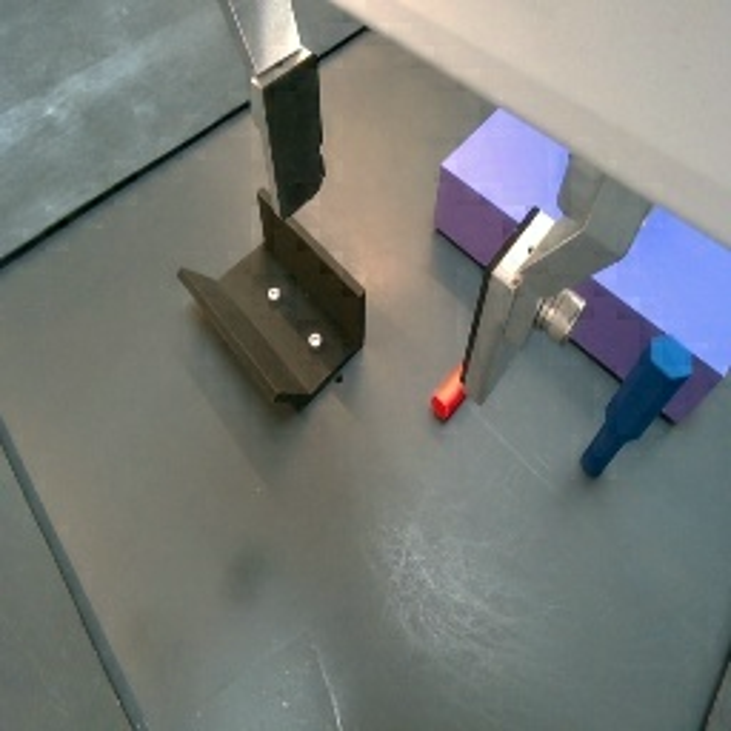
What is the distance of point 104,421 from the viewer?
12.92 inches

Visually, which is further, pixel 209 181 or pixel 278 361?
pixel 209 181

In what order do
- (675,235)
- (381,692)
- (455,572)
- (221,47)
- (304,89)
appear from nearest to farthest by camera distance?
(304,89) < (381,692) < (455,572) < (675,235) < (221,47)

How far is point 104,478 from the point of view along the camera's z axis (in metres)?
0.309

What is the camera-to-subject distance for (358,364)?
0.351m

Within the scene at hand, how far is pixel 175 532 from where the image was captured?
29.3 centimetres

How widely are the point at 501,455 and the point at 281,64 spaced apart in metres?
0.246

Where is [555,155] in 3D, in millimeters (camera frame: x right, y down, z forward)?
(169, -134, 378)

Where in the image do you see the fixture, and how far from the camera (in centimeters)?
(281,309), 36.8 centimeters

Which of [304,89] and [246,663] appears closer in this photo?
[304,89]

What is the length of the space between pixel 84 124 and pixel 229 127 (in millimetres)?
138

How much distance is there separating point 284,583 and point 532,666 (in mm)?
153

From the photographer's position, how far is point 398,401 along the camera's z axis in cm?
33.6

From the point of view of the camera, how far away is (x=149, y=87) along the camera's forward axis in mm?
447

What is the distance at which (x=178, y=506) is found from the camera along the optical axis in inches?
11.84

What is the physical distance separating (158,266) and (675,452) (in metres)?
0.429

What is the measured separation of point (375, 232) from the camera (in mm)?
414

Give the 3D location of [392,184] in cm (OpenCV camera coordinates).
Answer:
(3.5, -13.5, 44.3)
